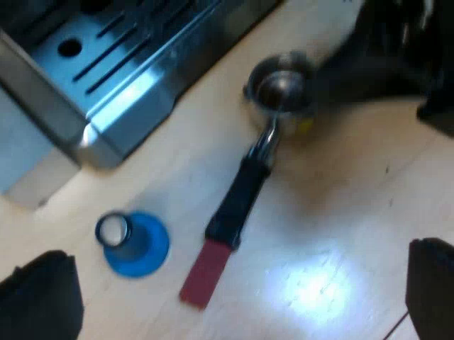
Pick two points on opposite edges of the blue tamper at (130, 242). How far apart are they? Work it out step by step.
Physical size ≈ 5.0 cm
Opposite edges: (104, 254), (166, 227)
Size in pixels = √((166 − 104)² + (254 − 227)²) = 68 px
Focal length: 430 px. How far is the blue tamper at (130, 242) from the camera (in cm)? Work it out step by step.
Depth = focal length × physical size ÷ size in pixels = 430 × 5.0 ÷ 68 = 31.6 cm
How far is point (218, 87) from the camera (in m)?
0.38
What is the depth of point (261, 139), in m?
0.34
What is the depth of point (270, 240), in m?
0.34
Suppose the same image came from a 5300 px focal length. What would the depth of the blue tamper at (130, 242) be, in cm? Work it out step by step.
Depth = focal length × physical size ÷ size in pixels = 5300 × 5.0 ÷ 68 = 389.7 cm
